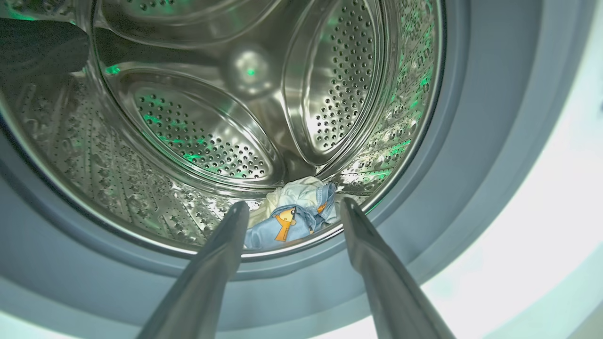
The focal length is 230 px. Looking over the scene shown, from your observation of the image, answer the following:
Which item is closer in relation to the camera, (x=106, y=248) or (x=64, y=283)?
(x=64, y=283)

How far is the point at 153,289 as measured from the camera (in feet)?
0.532

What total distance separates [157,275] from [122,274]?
0.077 feet

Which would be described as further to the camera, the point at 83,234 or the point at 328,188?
the point at 328,188

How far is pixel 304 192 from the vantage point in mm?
334

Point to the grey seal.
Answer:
(470, 141)

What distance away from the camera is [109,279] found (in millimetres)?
150

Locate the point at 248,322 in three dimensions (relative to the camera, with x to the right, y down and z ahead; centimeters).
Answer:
(-3.7, 10.9, 16.0)

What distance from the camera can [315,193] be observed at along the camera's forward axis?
0.329 metres

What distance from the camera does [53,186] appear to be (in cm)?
15.6

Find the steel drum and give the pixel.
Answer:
(202, 141)

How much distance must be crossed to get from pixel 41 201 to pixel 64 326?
83 millimetres

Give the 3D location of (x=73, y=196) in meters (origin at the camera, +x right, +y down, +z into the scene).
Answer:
(-0.166, 0.023, 0.164)

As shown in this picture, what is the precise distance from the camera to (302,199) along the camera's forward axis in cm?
32.4

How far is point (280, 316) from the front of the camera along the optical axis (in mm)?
161

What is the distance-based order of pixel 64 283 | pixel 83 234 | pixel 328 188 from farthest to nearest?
pixel 328 188, pixel 83 234, pixel 64 283

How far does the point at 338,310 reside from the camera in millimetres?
160

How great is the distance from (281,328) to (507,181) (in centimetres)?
15.9

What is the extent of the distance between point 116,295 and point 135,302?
0.043 feet
